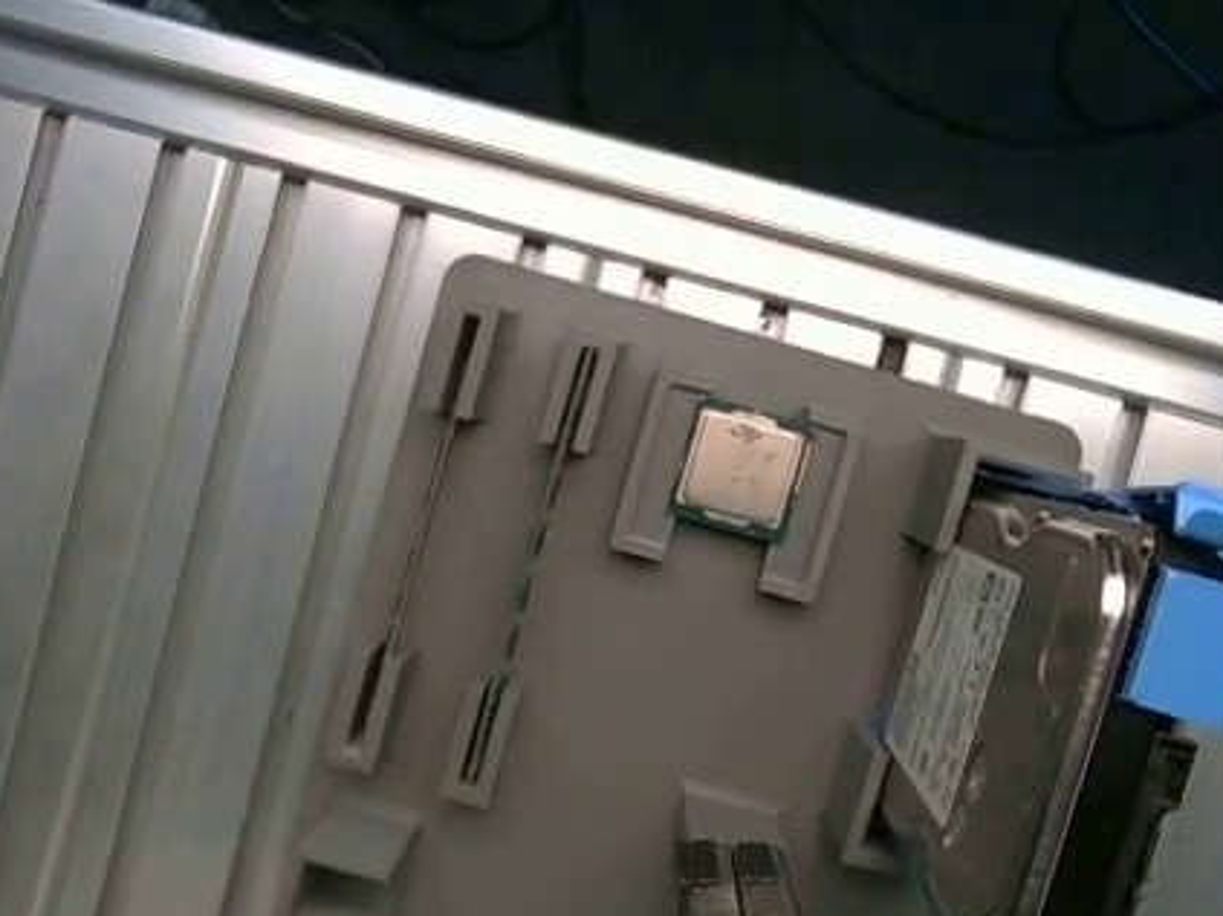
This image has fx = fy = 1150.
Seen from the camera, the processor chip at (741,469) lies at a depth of 345 mm.
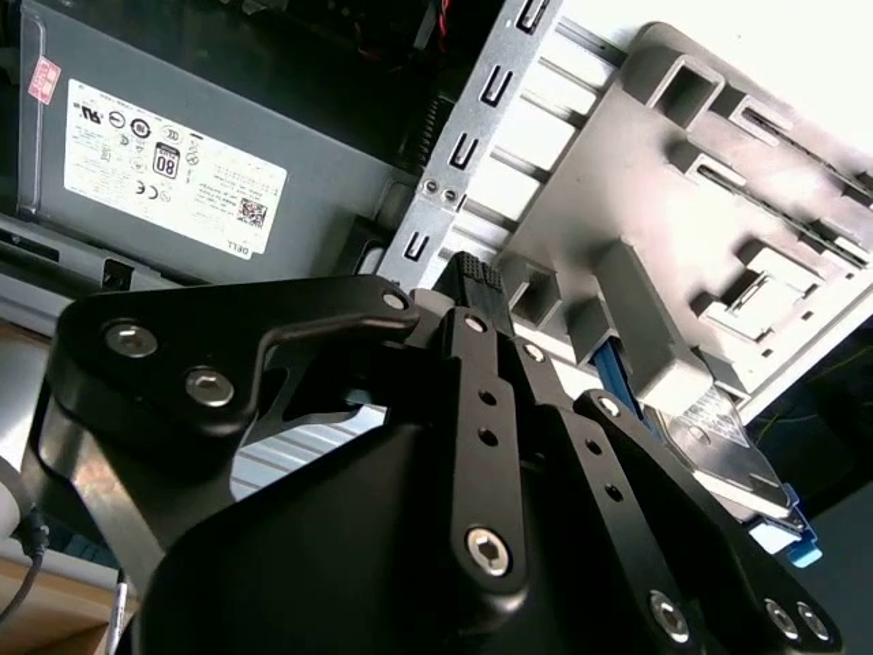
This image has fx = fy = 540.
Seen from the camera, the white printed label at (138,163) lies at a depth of 196 mm.
